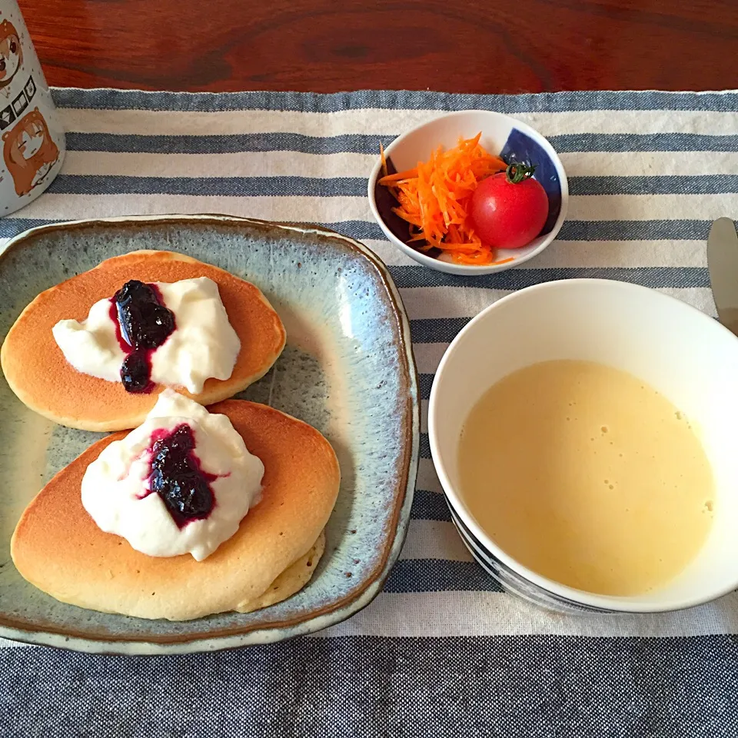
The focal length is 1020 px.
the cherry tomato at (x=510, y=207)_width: 3 cm
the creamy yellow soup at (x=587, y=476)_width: 10 cm
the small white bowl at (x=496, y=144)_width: 9 cm
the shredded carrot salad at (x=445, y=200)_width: 5 cm
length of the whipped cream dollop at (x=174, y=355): 7 cm
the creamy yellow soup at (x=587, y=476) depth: 39 cm
